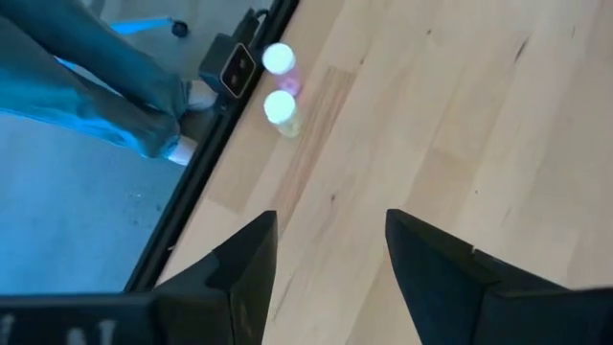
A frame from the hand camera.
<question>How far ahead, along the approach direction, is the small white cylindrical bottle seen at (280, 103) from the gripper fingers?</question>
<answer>16.9 cm</answer>
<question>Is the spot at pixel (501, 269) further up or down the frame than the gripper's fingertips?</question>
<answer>Down</answer>
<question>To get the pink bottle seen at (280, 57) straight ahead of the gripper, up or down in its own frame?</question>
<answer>Up</answer>
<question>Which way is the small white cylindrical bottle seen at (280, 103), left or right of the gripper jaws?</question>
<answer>Left</answer>
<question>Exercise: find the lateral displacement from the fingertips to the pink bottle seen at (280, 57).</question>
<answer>Left: 3.4 cm</answer>
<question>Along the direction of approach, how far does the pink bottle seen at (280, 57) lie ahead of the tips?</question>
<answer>19.2 cm</answer>
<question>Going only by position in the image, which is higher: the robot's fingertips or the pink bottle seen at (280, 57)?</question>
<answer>The pink bottle seen at (280, 57)</answer>
